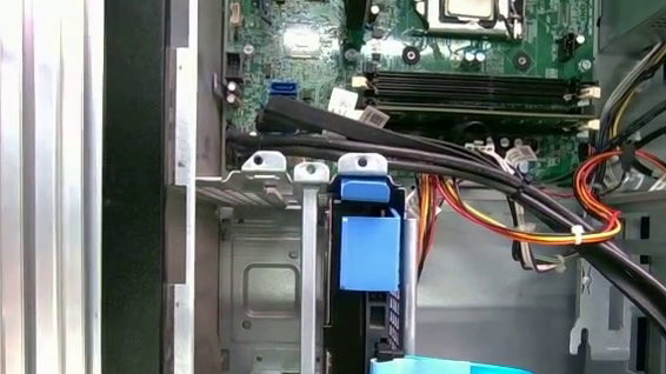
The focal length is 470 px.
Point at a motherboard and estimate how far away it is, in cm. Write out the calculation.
Location: (467, 51)
Opposite edges: (225, 69), (592, 69)
Span in the image = 592 - 225 = 367 px
Real span ≈ 24.3 cm
Depth = focal length × real span / span in the image = 470 × 24.3 / 367 = 31.1 cm
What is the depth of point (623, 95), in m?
0.301
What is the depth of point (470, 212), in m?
0.244
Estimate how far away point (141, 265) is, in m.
0.143
